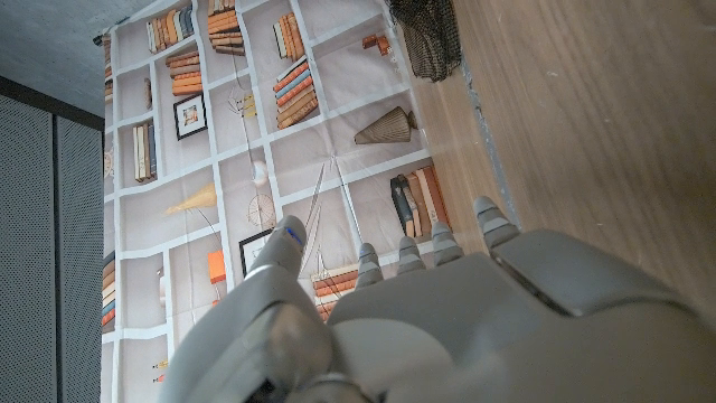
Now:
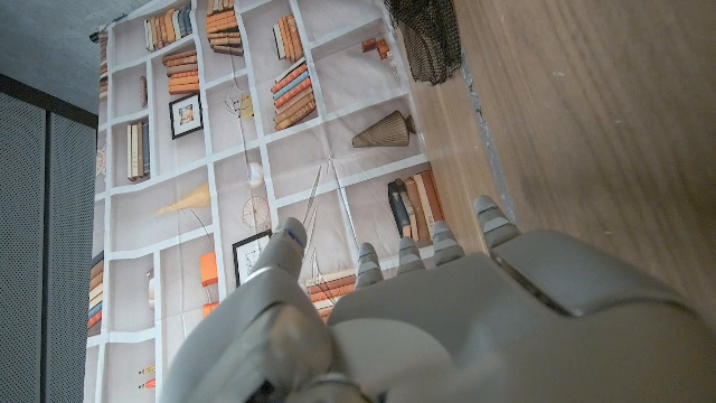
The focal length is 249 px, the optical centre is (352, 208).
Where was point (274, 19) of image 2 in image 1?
[275, 18]
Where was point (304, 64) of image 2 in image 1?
[306, 62]
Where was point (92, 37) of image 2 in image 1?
[95, 40]
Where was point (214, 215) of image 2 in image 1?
[220, 214]
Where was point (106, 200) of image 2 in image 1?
[115, 202]
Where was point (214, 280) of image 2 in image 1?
[222, 277]
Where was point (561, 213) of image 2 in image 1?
[556, 206]
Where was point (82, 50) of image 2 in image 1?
[86, 54]
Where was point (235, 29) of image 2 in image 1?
[236, 29]
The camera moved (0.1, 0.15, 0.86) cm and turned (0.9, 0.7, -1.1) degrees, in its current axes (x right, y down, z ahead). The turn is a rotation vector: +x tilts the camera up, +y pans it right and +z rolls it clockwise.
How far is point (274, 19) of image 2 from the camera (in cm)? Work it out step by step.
Match in image 1: (275, 18)
Lens distortion: small, but non-square pixels can throw off triangulation
Estimated depth ≈ 65.5 cm
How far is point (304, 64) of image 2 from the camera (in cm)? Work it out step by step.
Match in image 1: (306, 62)
Lens distortion: small, but non-square pixels can throw off triangulation
Estimated depth ≈ 60.7 cm
